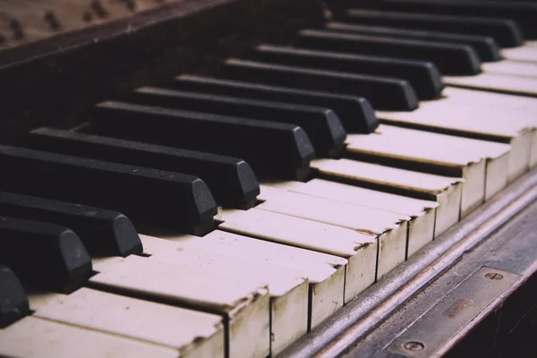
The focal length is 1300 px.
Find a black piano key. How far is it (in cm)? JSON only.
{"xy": [157, 157], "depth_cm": 51.6}
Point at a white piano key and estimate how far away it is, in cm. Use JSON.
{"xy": [277, 255], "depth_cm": 45.3}
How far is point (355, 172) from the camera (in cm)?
53.2
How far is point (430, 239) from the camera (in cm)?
50.5
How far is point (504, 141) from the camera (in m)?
0.57
